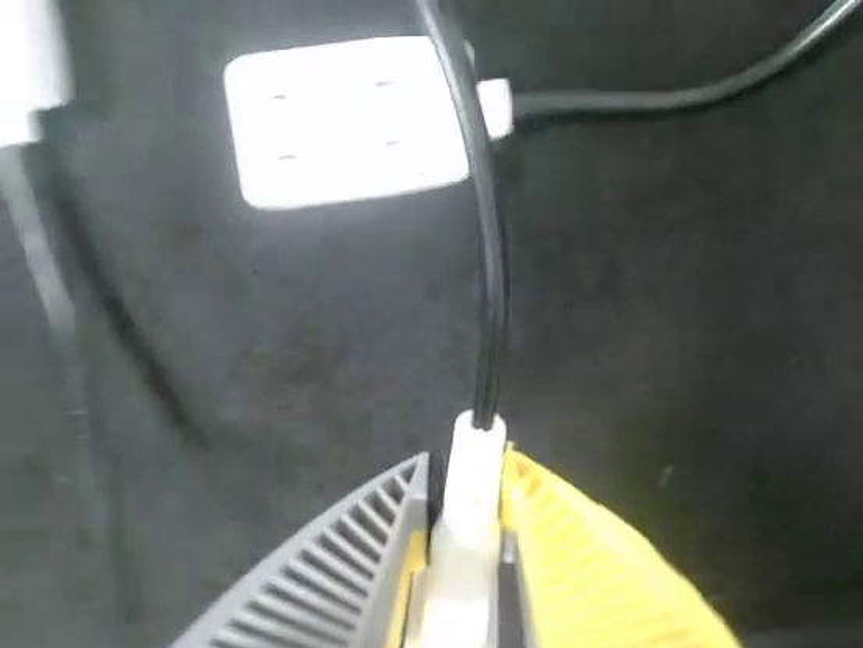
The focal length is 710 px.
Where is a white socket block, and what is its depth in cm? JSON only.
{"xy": [348, 119], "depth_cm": 14.9}
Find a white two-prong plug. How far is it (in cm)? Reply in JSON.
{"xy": [458, 547], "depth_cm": 12.6}
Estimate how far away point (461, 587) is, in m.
0.127
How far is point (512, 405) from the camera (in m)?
0.177
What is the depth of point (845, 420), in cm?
17.6
